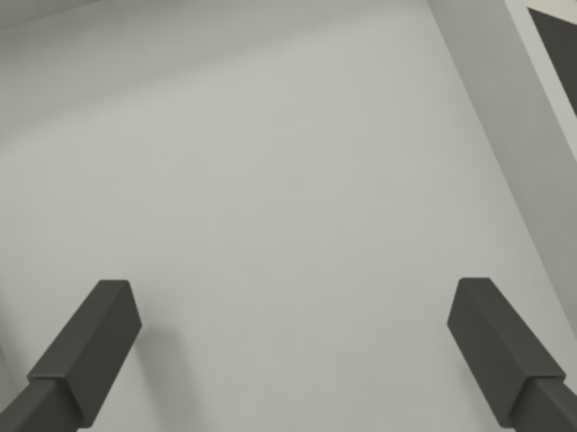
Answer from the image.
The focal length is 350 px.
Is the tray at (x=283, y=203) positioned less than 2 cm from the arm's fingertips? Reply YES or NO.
NO
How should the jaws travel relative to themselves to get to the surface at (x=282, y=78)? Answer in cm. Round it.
left 0 cm, up 6 cm, forward 6 cm
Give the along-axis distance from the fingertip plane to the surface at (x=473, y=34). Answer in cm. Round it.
6 cm
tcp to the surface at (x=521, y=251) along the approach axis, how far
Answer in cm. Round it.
3 cm
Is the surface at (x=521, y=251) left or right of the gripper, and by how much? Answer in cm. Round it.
right 9 cm
